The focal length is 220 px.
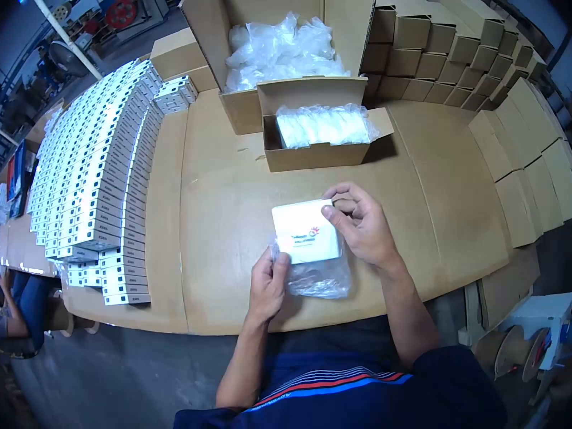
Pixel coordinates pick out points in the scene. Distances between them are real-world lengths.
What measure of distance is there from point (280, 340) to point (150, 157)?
58.8cm

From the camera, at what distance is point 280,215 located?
0.319 meters

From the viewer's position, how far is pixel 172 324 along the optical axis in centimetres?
41.6

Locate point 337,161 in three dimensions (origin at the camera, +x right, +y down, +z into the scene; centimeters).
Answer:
(11.5, -11.9, 47.4)

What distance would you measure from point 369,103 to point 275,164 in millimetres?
359

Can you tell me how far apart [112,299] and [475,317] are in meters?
1.785

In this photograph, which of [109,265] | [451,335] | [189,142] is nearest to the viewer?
[109,265]

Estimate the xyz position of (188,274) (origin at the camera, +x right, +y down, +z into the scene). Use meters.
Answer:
(-0.220, 0.137, 0.454)

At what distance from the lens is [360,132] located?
40.0 centimetres

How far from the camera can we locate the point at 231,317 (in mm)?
419

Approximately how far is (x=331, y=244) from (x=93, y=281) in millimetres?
549

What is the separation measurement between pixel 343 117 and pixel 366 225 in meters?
0.260

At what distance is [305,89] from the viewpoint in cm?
37.7

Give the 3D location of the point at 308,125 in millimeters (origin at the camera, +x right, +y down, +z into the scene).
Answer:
(45, -180, 419)

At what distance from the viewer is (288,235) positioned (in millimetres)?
318

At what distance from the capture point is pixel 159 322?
0.412m

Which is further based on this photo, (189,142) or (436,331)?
(189,142)

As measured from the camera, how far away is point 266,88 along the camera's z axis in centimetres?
36.2

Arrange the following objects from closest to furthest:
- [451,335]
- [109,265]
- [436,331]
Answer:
1. [436,331]
2. [109,265]
3. [451,335]

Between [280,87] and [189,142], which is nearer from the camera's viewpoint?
[280,87]

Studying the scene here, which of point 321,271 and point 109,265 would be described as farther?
point 109,265

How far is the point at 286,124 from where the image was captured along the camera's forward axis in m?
0.421

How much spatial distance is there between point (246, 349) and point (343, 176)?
41.3 cm
